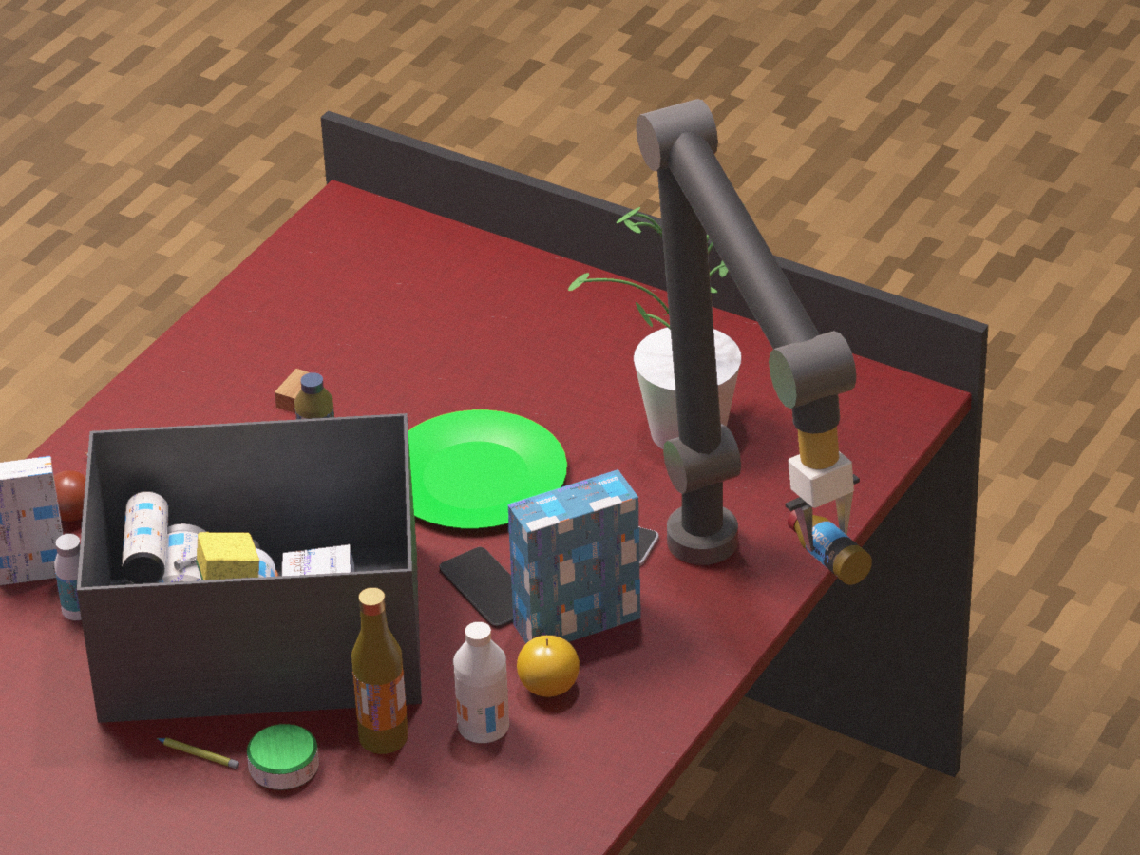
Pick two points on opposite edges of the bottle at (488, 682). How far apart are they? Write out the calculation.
Actual size ≈ 6.2 cm
Endpoints: (455, 684), (507, 681)
Apparent size = √((507 − 455)² + (684 − 681)²) = 52 px
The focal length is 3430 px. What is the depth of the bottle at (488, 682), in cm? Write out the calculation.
Depth = focal length × actual size ÷ apparent size = 3430 × 6.2 ÷ 52 = 409.0 cm
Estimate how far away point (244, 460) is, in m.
4.365
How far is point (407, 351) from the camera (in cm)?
479.3
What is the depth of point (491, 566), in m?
4.426
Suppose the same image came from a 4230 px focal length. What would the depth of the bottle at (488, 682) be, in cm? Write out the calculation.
Depth = focal length × actual size ÷ apparent size = 4230 × 6.2 ÷ 52 = 504.3 cm
